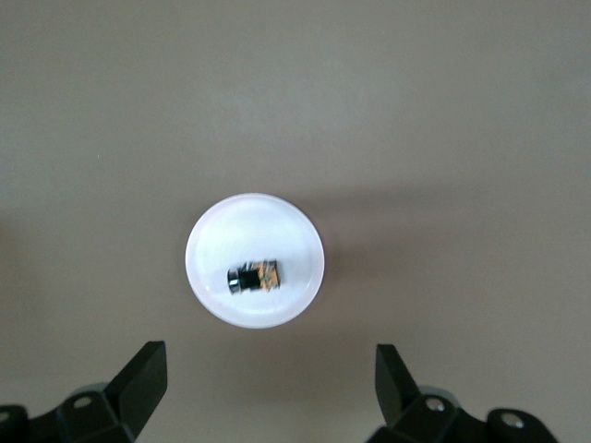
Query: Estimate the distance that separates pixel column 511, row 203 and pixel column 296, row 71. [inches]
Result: ~12.9 inches
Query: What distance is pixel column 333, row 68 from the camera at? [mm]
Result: ~443 millimeters
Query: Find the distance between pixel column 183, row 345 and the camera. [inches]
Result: ~20.5 inches
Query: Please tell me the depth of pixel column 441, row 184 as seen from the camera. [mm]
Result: ~466 millimeters
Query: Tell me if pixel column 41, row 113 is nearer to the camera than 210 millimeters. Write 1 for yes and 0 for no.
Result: 0
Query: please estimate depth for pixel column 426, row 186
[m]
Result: ~0.468 meters
